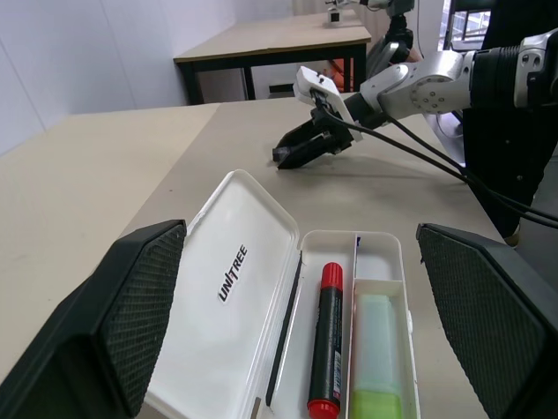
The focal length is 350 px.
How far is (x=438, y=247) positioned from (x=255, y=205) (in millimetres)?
219

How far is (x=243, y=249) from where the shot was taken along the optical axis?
0.859 ft

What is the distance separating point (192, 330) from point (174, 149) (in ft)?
1.394

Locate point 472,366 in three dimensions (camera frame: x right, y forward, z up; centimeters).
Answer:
(4.1, 7.3, -3.4)

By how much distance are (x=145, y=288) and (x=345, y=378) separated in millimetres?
181

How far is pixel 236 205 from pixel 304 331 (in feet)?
0.360

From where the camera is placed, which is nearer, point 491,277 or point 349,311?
point 491,277

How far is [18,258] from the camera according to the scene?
14.34 inches

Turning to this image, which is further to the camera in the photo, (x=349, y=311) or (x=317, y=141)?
(x=317, y=141)

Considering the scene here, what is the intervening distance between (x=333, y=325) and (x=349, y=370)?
0.031 meters

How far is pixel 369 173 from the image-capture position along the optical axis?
42.4cm

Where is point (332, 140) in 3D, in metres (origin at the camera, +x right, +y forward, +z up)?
(0.066, 0.429, 0.085)

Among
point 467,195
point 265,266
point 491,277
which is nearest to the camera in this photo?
point 491,277

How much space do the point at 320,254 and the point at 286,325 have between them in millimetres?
82

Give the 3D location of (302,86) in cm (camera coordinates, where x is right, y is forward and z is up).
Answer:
(2.6, 38.7, 13.7)

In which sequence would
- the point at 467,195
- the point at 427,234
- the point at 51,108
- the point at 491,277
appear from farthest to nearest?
1. the point at 51,108
2. the point at 467,195
3. the point at 427,234
4. the point at 491,277

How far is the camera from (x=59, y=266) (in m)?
0.345

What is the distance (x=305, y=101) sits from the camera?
1.323 ft

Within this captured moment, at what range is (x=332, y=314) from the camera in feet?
0.799

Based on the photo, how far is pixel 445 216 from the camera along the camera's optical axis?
1.120 ft

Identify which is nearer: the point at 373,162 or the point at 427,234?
the point at 427,234

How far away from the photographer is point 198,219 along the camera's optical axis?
0.757 ft

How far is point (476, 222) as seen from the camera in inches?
12.96
